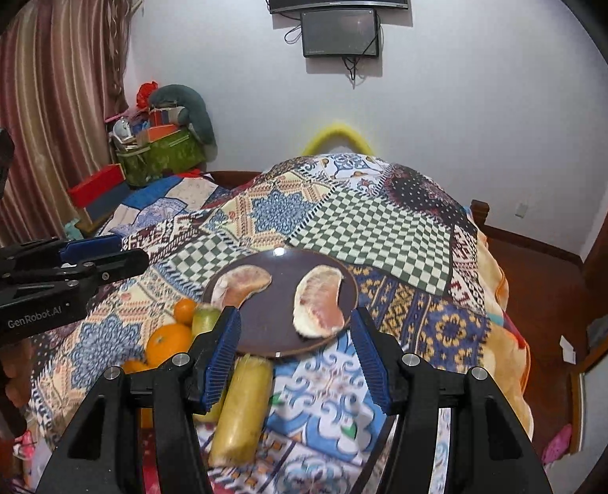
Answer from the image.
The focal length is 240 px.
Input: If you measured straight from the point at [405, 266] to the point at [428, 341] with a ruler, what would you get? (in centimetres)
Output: 12.2 centimeters.
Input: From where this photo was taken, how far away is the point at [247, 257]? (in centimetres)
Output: 36.2 centimeters.
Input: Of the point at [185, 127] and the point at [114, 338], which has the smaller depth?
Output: The point at [114, 338].
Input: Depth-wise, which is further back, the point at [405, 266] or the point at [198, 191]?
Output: The point at [198, 191].
